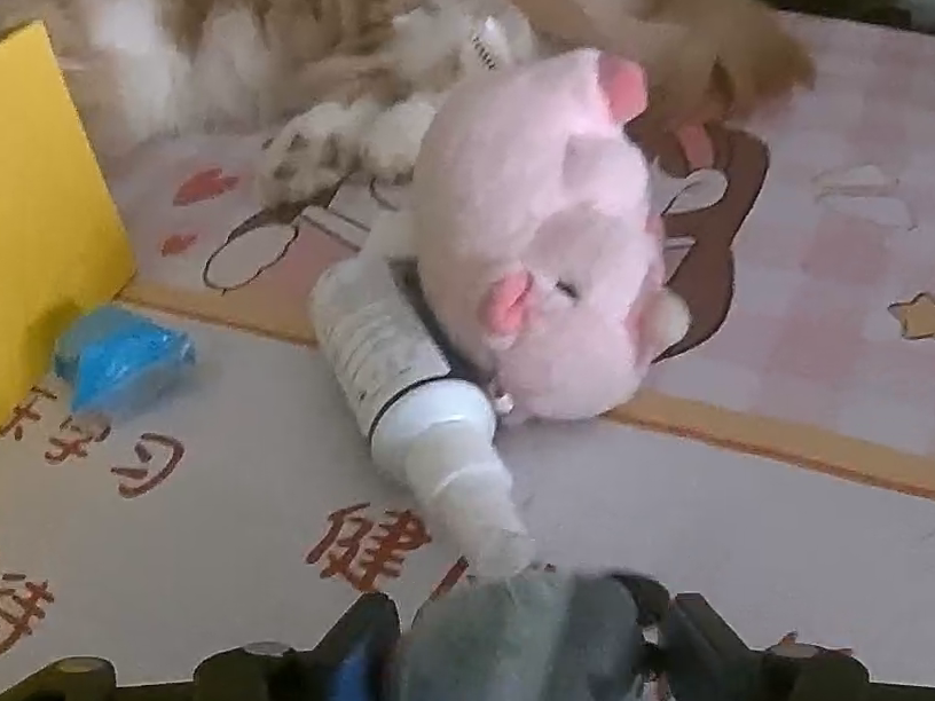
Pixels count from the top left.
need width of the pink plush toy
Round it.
7 cm

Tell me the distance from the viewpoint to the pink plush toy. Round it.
22 cm

